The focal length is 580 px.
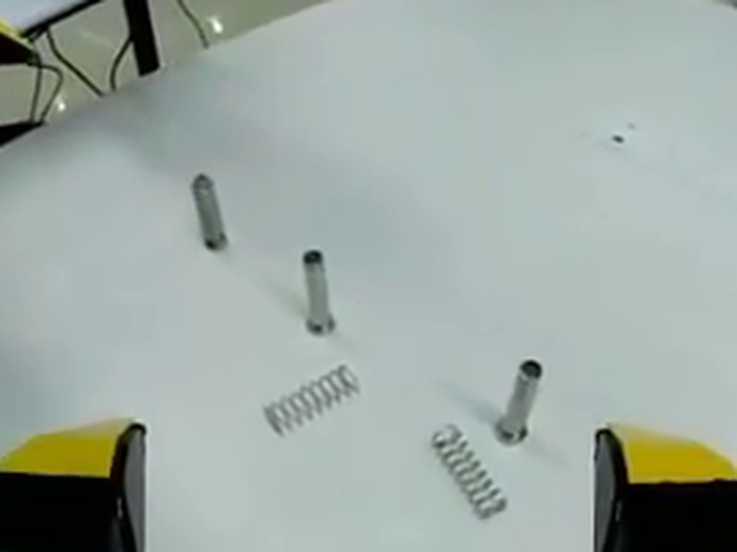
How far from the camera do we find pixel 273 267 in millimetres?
397

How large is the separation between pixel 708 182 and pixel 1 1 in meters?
0.720

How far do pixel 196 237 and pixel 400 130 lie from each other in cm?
21.4

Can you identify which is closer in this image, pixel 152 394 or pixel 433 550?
pixel 433 550

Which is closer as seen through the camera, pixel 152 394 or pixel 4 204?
pixel 152 394

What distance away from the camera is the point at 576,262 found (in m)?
0.390

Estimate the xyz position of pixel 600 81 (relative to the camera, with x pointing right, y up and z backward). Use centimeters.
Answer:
(26.2, 21.1, -58.8)

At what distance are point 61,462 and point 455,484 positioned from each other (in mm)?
227

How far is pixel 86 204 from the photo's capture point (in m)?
0.454

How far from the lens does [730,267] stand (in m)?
0.374

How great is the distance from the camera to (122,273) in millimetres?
394

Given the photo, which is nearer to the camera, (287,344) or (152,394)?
(152,394)

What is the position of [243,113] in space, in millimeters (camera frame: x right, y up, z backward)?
(-125, 159, -553)

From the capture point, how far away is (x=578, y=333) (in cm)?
34.5

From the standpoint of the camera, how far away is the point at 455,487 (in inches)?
11.02

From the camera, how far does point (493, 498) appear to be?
27.1 centimetres

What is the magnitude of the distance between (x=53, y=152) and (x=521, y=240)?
450 mm

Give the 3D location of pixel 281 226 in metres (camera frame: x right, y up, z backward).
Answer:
(-0.064, 0.036, -0.429)

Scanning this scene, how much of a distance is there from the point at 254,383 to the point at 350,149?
248 millimetres

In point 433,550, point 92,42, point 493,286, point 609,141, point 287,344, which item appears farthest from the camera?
point 92,42

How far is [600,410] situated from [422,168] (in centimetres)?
25.3

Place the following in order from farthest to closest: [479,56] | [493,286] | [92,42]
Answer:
1. [92,42]
2. [479,56]
3. [493,286]

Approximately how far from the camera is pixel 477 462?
0.286m
